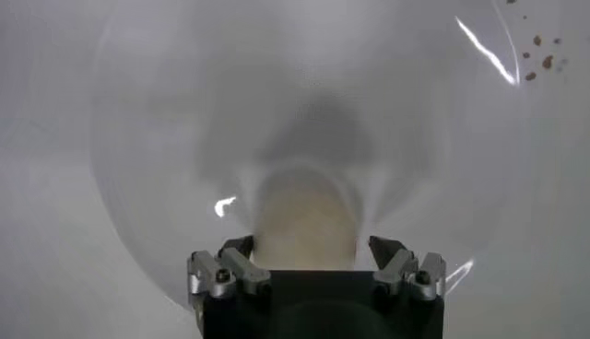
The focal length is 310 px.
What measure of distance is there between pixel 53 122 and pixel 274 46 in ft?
0.576

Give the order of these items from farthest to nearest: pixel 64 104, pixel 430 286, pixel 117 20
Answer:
pixel 64 104 → pixel 117 20 → pixel 430 286

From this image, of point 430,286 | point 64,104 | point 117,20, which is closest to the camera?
point 430,286

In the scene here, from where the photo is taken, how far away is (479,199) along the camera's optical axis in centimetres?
25.2

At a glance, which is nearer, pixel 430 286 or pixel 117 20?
pixel 430 286

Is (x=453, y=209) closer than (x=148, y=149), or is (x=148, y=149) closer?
(x=148, y=149)

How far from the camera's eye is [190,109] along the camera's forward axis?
22.9 centimetres

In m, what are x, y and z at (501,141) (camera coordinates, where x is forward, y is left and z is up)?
(0.244, -0.163, 0.025)

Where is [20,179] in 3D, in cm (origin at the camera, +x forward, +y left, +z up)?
(23.0, 21.1, -0.5)

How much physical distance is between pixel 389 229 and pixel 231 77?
175 millimetres

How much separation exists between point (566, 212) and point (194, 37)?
1.119 feet

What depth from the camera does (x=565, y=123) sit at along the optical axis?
25.8cm

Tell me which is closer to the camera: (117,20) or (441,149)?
(117,20)

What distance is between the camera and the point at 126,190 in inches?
8.90

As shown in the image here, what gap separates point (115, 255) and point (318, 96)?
8.02 inches

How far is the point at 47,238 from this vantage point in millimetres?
235

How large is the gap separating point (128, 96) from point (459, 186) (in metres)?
0.264

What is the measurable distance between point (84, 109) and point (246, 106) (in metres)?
0.122

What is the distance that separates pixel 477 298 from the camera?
26.6 centimetres

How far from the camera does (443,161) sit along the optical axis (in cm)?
24.9

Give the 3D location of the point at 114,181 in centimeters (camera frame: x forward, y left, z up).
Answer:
(22.2, 13.4, -0.6)

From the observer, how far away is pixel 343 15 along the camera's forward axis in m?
0.231

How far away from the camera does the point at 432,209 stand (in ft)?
0.832
